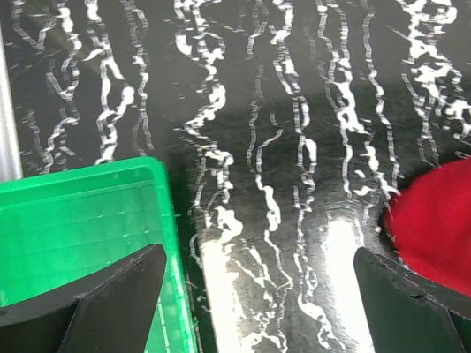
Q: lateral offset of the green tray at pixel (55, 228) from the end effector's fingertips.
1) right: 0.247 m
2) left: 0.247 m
2
